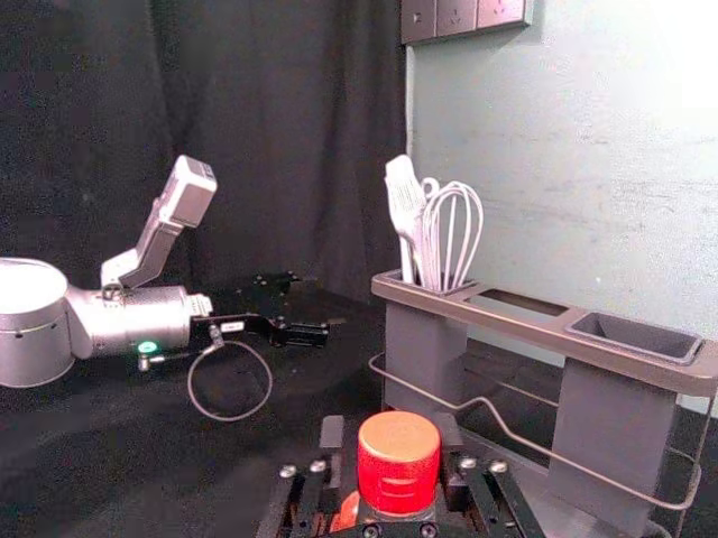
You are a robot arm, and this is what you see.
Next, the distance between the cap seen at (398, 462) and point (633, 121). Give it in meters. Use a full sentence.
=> The vector from the cap seen at (398, 462) to point (633, 121) has a length of 0.770 m.
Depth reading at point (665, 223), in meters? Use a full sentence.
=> From where the picture was taken, point (665, 223) is about 0.697 m away.
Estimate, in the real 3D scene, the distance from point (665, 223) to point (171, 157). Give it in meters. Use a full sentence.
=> The actual distance between point (665, 223) and point (171, 157) is close to 0.826 m.
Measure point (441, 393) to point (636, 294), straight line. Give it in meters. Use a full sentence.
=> Taking depth into account, point (441, 393) and point (636, 294) are 0.558 m apart.
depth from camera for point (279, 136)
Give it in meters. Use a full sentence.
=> From where the picture was taken, point (279, 136) is about 0.869 m away.
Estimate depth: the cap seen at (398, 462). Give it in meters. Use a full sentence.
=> The image puts the cap seen at (398, 462) at a depth of 0.128 m.
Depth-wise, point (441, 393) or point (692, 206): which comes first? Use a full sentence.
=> Comparing how far point (441, 393) and point (692, 206) are from the camera, the nearer is point (441, 393).
